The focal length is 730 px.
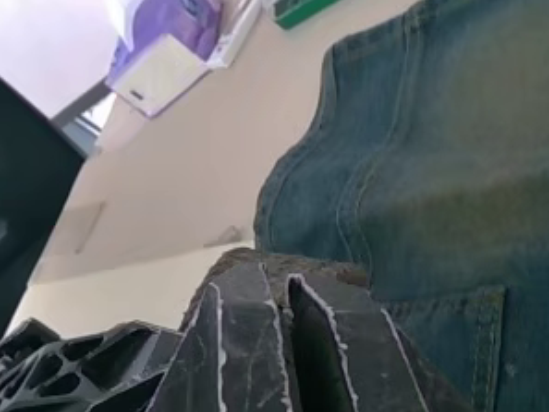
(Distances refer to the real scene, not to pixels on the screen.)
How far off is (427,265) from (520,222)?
0.045m

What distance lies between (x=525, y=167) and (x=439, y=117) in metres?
0.077

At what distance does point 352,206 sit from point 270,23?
0.284 metres

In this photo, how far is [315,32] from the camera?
542mm

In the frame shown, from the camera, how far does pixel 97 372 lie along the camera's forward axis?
0.150 metres

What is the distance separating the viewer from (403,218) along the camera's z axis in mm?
346

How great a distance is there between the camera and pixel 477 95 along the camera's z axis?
1.190 ft

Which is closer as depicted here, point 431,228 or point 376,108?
point 431,228

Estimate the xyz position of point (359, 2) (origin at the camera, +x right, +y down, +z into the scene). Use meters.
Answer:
(0.059, -0.142, 0.513)

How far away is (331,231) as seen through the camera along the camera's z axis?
37.6 centimetres

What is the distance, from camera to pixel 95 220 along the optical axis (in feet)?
2.223

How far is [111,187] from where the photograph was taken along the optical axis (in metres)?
0.686

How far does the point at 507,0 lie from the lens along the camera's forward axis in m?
0.381

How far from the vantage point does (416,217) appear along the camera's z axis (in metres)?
0.340

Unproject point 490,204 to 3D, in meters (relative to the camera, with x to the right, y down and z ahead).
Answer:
(0.090, 0.000, 0.309)

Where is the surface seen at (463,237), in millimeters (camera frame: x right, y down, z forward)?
(79, 14, 311)

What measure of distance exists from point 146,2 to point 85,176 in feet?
0.656

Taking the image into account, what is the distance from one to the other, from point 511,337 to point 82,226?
0.507m

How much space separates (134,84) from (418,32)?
32.3 cm
